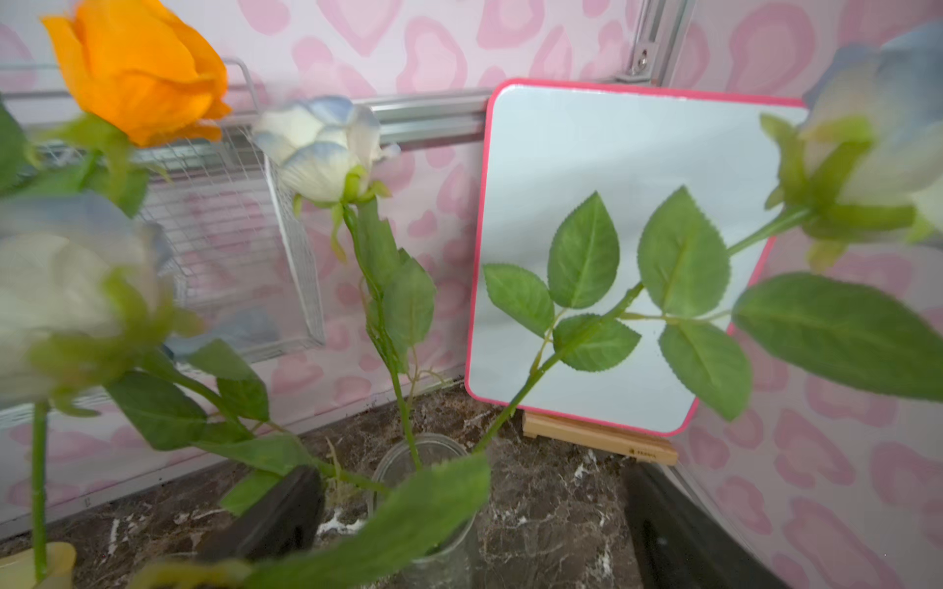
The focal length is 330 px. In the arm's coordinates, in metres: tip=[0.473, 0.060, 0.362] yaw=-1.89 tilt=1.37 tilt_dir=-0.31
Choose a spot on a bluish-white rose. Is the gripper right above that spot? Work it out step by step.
Bluish-white rose: at (86, 309)
Where the gripper would land: (469, 483)
Error right in the picture ≈ -0.136 m
Error up in the picture ≈ 0.045 m
Picture right, in the arm's axes = (cos(yaw), sin(yaw)) = (cos(-1.89), sin(-1.89)) = (-0.314, -0.949)
Picture up, in the arm's axes = (-sin(yaw), cos(yaw)) = (0.949, -0.314)
Move = error right · picture right + error up · picture up = -0.136 · (-0.314, -0.949) + 0.045 · (0.949, -0.314) = (0.085, 0.115) m
Goal = tip + move = (0.473, 0.060) + (0.085, 0.115) = (0.558, 0.175) m
Distance to move = √(0.085² + 0.115²) = 0.143 m
Lined up (within 0.02 m)? 0.143 ≥ 0.02, so no
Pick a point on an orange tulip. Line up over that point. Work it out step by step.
Orange tulip: at (142, 70)
Where the gripper would land: (469, 483)
Error right in the picture ≈ -0.138 m
Error up in the picture ≈ 0.122 m
Picture right, in the arm's axes = (cos(yaw), sin(yaw)) = (cos(-1.89), sin(-1.89)) = (-0.314, -0.949)
Picture up, in the arm's axes = (-sin(yaw), cos(yaw)) = (0.949, -0.314)
Move = error right · picture right + error up · picture up = -0.138 · (-0.314, -0.949) + 0.122 · (0.949, -0.314) = (0.159, 0.093) m
Goal = tip + move = (0.473, 0.060) + (0.159, 0.093) = (0.632, 0.153) m
Distance to move = √(0.159² + 0.093²) = 0.184 m
Lined up before moving (within 0.02 m)? 0.184 ≥ 0.02, so no
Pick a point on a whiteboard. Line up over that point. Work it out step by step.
Whiteboard: at (624, 142)
Where the gripper would land: (469, 483)
Error right in the picture ≈ 0.139 m
Error up in the picture ≈ 0.272 m
Picture right, in the arm's axes = (cos(yaw), sin(yaw)) = (cos(-1.89), sin(-1.89)) = (-0.314, -0.949)
Picture up, in the arm's axes = (-sin(yaw), cos(yaw)) = (0.949, -0.314)
Move = error right · picture right + error up · picture up = 0.139 · (-0.314, -0.949) + 0.272 · (0.949, -0.314) = (0.214, -0.217) m
Goal = tip + move = (0.473, 0.060) + (0.214, -0.217) = (0.687, -0.157) m
Distance to move = √(0.214² + (-0.217)²) = 0.305 m
Lined up before moving (within 0.02 m)? 0.305 ≥ 0.02, so no
